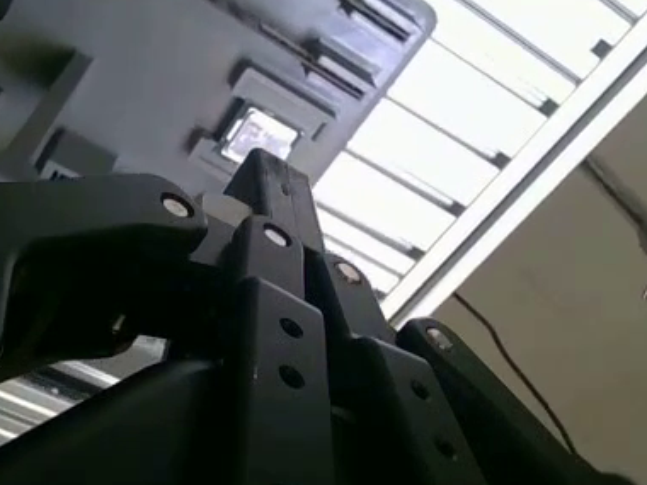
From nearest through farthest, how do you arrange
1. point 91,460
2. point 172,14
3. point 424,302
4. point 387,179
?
1. point 91,460
2. point 172,14
3. point 387,179
4. point 424,302

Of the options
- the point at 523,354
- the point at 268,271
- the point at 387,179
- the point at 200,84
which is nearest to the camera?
the point at 268,271

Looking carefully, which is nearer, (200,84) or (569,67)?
(200,84)

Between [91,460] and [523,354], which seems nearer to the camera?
[91,460]

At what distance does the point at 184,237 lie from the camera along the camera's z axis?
0.349ft

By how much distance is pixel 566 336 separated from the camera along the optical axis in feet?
5.450

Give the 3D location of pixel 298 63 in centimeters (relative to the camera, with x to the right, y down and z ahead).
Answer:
(-1.3, -9.4, 34.9)

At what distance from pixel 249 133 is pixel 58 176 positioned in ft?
0.339

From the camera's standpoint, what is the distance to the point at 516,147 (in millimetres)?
403

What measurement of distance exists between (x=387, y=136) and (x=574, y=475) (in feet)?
1.005

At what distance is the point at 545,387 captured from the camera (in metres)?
1.756

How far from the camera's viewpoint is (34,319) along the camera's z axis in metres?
0.091

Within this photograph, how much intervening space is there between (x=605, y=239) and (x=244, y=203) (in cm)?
148.8

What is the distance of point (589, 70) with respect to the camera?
38.0 centimetres

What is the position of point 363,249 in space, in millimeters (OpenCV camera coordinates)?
(24, 4, 434)

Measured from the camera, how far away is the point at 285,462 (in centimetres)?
7.0

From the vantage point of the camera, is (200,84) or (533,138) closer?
(200,84)

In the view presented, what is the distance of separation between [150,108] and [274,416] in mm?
308

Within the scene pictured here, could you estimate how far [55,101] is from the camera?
28.7 cm

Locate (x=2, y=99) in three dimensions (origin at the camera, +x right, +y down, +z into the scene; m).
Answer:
(-0.174, -0.077, 0.345)

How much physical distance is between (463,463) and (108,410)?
43 mm

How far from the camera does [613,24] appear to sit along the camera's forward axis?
0.366 meters

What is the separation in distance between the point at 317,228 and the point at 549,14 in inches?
10.86
